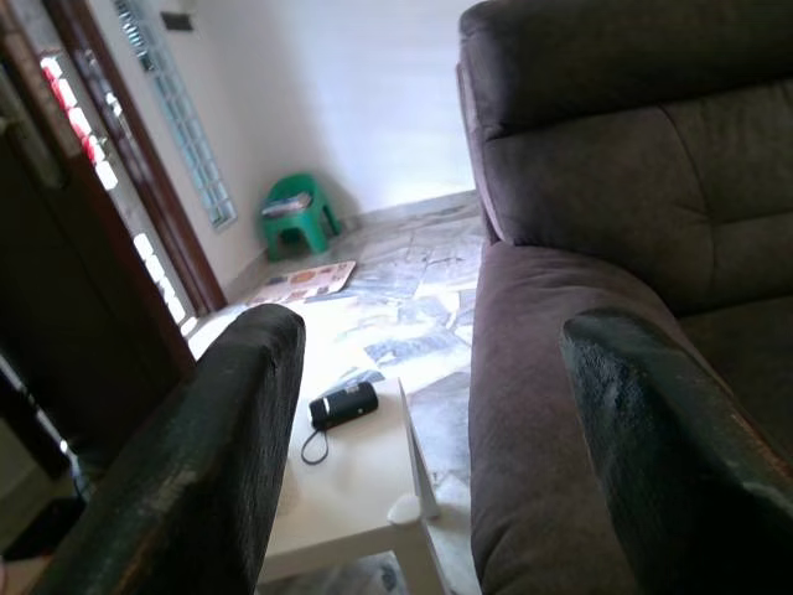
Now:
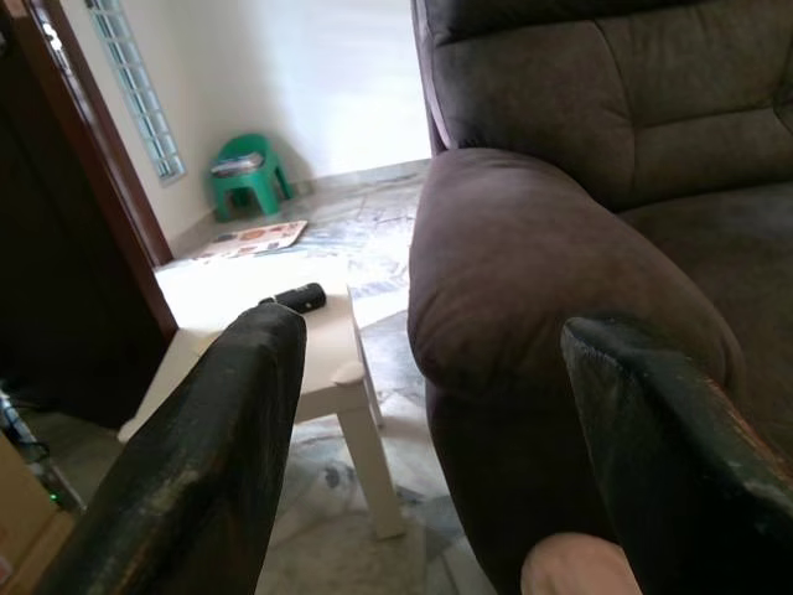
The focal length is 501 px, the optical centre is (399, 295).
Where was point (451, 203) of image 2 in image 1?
[512, 361]
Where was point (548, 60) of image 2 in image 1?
[611, 155]
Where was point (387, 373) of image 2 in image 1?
[441, 450]
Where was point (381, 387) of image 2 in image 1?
[435, 467]
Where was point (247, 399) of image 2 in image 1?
on the gripper
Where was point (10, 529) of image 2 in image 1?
out of view
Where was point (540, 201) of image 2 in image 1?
hidden
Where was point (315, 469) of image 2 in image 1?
[371, 567]
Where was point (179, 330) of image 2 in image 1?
hidden
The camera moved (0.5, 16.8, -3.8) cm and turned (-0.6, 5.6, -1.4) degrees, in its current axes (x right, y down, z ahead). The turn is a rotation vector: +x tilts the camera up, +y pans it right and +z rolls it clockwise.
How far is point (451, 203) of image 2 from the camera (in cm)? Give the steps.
Match in image 1: (512, 361)
Lens distortion: small
Without the rotation = (512, 361) rotated by (0.6, -5.6, 1.4) degrees = (460, 357)
Shift in y = 357 - 203 = 154 px
Pixels from centre = 357 - 295 = 62 px
Depth = (focal length · move down - pixels from centre · move ahead) / shift = (501 · 16.8 - 62 · (-3.8)) / 154 = (8416.8 - (-235.6)) / 154 = 8652.4 / 154 = 56.2 cm
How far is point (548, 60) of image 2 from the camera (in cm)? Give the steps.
Match in image 1: (611, 155)
Lens distortion: small
Without the rotation = (611, 155) rotated by (0.6, -5.6, 1.4) degrees = (559, 159)
Shift in y = 159 - 60 = 99 px
Pixels from centre = 159 - 295 = -136 px
Depth = (focal length · move down - pixels from centre · move ahead) / shift = (501 · 16.8 - (-136) · (-3.8)) / 99 = (8416.8 - 516.8) / 99 = 7900 / 99 = 79.8 cm
